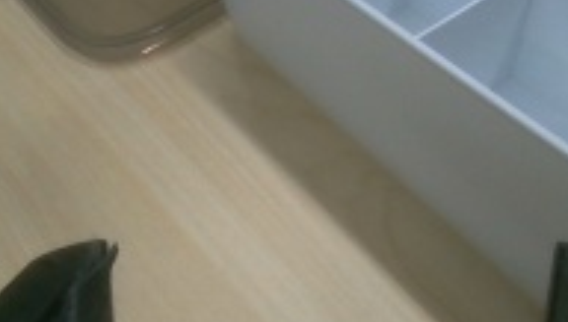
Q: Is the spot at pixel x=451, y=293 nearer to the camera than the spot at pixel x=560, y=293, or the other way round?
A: the spot at pixel x=560, y=293
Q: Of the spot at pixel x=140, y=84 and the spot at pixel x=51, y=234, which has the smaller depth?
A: the spot at pixel x=51, y=234
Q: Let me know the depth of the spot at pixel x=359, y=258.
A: ~0.227 m
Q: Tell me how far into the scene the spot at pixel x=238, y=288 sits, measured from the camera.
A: ~0.224 m
